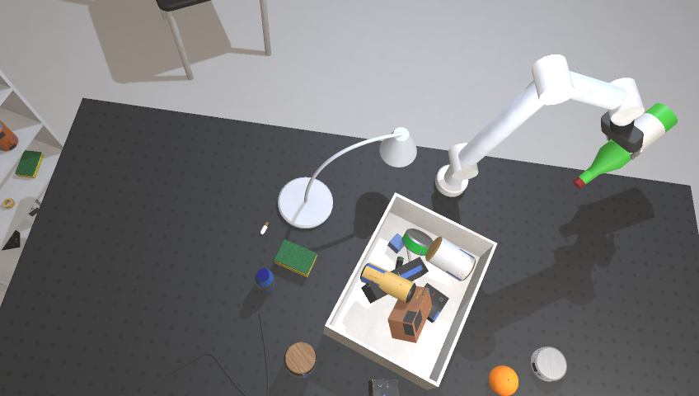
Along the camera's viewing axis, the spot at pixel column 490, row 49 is 257 centimetres out.
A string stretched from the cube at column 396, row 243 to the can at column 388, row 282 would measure 18 centimetres.
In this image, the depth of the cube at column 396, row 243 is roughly 141 centimetres.
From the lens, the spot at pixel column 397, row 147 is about 131 centimetres away.
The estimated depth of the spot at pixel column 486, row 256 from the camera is 136 centimetres.
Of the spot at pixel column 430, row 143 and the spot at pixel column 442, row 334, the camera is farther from the spot at pixel column 430, row 143.
